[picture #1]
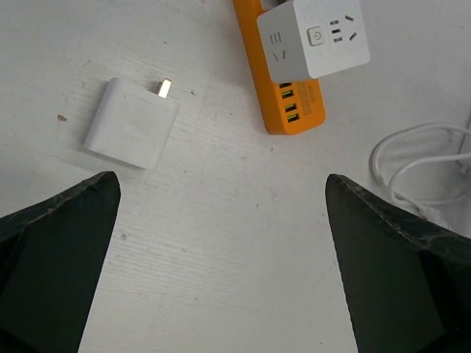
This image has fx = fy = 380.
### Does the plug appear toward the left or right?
Right

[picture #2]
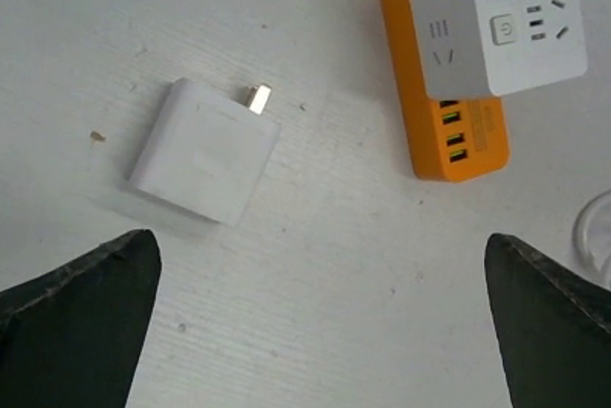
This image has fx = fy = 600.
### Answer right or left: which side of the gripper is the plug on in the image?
Right

